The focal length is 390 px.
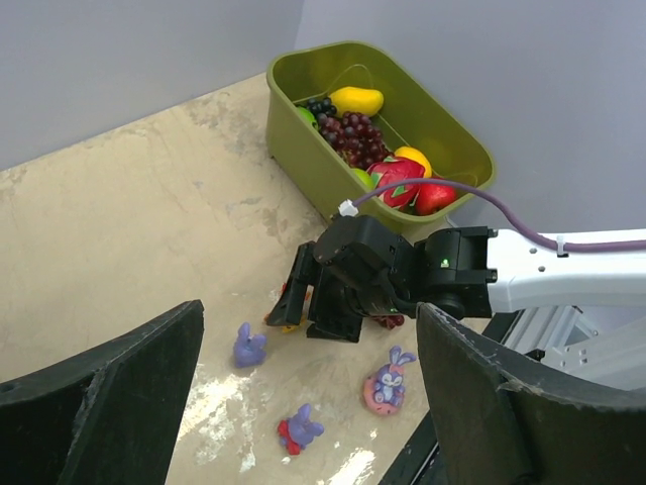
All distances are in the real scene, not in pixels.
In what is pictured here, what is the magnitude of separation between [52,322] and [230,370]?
0.236 m

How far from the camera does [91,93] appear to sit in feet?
2.004

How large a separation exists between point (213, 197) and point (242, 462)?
0.409 metres

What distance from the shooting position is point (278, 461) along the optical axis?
494mm

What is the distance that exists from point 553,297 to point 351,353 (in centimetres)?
33.0

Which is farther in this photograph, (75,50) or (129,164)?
(129,164)

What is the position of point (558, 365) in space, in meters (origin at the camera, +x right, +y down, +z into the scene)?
(0.279, 0.145, 0.474)

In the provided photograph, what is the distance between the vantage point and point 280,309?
1.669 feet

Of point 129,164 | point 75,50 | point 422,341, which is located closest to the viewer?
point 422,341

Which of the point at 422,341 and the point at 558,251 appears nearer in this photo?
the point at 422,341

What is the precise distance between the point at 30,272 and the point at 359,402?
1.600 ft

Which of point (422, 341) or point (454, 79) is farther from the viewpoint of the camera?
point (454, 79)

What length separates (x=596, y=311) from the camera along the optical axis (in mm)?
734

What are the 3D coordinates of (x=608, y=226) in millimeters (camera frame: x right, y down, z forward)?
(463, -31, 646)

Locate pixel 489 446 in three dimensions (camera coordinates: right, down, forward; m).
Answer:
(0.034, 0.042, 0.082)

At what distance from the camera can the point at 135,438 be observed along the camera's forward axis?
9.5cm

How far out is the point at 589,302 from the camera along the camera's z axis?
325 millimetres

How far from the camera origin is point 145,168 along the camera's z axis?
26.21 inches

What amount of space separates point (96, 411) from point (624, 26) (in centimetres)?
68.7

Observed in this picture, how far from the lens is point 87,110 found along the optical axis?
62.8 cm

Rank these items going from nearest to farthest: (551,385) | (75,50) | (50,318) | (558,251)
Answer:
(551,385) < (558,251) < (50,318) < (75,50)

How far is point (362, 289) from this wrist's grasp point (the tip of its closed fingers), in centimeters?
25.8

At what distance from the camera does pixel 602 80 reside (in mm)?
552

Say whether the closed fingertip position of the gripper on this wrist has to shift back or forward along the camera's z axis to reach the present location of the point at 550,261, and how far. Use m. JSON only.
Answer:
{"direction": "forward", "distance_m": 0.174}

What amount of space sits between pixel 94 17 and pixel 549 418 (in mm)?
686

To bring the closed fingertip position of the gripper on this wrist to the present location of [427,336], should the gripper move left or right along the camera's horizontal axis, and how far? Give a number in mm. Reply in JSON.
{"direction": "right", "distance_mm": 41}

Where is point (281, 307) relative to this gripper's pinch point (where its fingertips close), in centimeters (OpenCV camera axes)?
(-5.4, 5.5, 35.7)
